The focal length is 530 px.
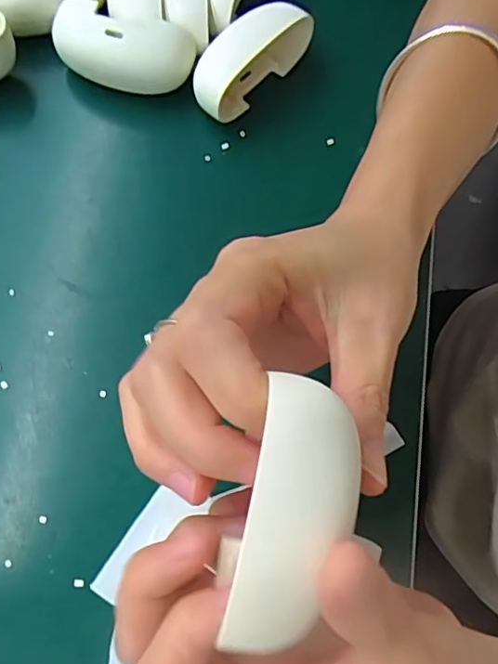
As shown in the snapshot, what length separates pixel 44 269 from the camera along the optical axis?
0.253 m

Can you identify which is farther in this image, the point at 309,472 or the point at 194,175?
the point at 194,175

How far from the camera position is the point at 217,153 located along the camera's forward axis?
0.915 feet

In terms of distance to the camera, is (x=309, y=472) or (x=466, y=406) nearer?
(x=309, y=472)

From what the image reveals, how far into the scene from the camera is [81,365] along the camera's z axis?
0.236 m

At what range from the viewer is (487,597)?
0.371 metres

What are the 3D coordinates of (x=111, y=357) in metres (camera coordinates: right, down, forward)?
(-0.063, 0.012, 0.239)

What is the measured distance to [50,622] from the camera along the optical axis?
19.8 centimetres

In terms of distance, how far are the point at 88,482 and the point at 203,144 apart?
6.84 inches

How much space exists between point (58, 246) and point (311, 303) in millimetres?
153

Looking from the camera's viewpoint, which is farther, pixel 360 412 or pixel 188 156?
pixel 188 156

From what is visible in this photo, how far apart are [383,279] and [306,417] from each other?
0.065 metres

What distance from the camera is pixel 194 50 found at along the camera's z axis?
0.925 feet

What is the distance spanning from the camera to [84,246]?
257 millimetres

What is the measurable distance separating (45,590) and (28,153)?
21.6 centimetres

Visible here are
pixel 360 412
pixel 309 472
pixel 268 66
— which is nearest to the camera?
pixel 309 472

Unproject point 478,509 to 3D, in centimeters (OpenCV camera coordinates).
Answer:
(15.7, 12.3, 35.5)

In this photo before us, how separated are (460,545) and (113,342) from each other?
0.950 ft

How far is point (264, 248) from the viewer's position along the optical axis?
6.02 inches

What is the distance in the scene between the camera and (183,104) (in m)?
0.284

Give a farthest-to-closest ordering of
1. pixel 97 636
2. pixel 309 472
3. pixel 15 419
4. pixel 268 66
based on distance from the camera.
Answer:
pixel 268 66
pixel 15 419
pixel 97 636
pixel 309 472

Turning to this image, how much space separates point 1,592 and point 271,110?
26.6 centimetres

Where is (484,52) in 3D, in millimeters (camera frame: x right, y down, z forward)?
(96, -113, 238)
